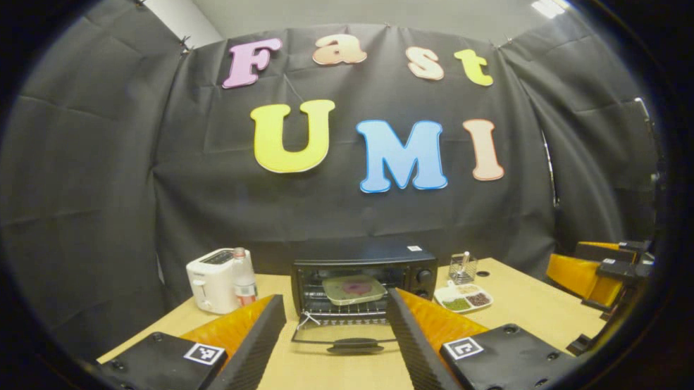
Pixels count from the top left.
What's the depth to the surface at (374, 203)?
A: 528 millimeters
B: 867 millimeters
B
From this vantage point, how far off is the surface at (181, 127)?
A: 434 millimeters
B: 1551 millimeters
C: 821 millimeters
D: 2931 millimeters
C
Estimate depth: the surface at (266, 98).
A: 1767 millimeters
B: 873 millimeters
B
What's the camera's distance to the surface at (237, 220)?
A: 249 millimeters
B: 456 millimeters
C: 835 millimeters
C
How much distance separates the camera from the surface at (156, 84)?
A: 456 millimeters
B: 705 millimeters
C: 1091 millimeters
B
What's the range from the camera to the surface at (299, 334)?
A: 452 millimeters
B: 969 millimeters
A
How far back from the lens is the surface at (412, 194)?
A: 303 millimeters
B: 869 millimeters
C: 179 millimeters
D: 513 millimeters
B
